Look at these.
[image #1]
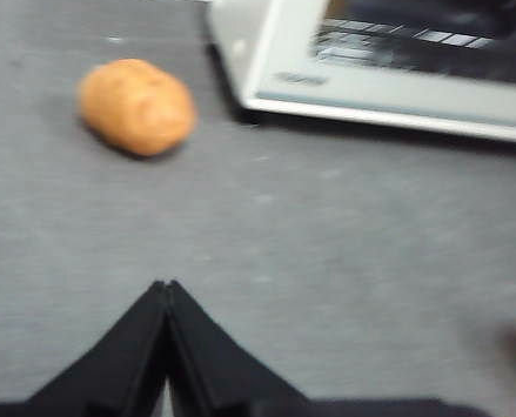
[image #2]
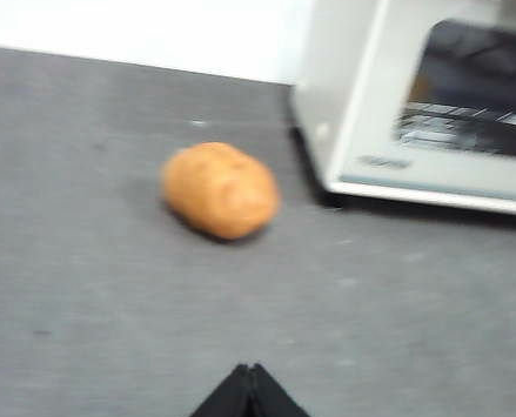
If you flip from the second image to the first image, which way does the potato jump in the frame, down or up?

up

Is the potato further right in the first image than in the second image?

no

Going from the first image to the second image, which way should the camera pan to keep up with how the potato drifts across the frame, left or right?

right

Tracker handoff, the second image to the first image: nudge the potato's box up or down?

up

